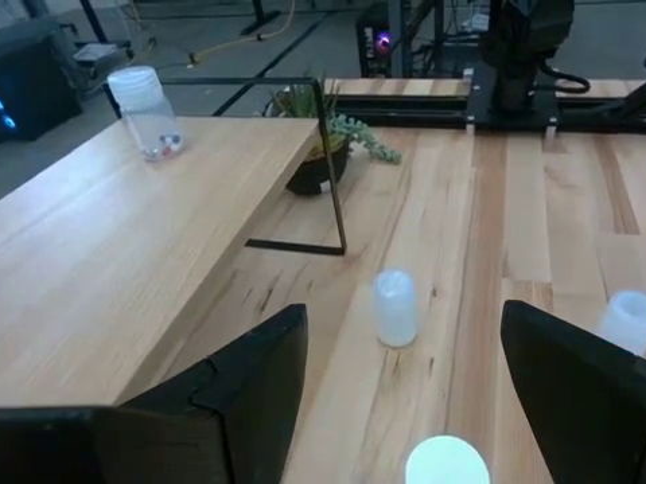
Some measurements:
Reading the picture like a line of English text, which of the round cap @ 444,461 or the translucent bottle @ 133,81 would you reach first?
The translucent bottle.
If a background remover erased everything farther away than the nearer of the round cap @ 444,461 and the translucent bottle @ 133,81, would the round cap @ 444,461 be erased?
No.
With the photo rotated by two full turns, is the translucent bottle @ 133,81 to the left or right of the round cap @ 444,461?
Left.
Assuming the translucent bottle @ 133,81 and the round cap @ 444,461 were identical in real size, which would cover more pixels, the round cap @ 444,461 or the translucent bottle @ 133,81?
The round cap.
